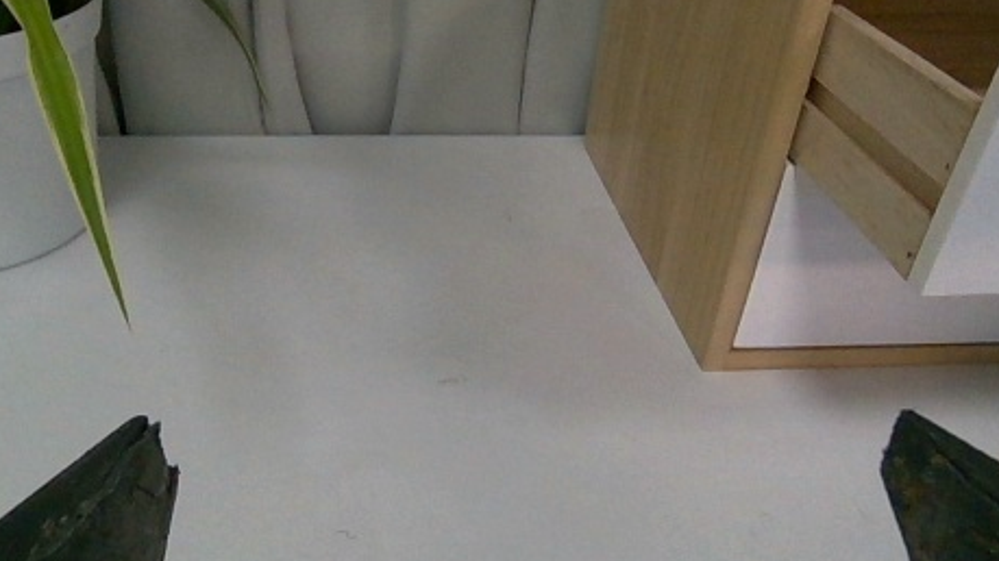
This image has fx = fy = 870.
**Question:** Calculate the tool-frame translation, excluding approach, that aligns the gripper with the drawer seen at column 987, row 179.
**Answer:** right 6.2 inches and down 1.5 inches

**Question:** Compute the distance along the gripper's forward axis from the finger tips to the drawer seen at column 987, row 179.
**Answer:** 6.4 inches

